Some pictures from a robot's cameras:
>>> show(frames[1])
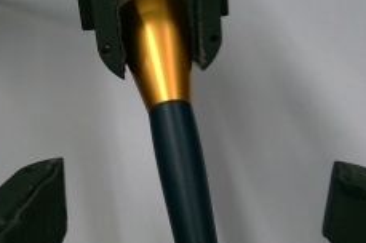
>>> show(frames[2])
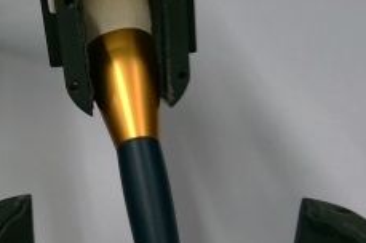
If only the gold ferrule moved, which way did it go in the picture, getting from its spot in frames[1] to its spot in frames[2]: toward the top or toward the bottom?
Toward the bottom.

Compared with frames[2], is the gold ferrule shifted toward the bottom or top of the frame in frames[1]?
Top.

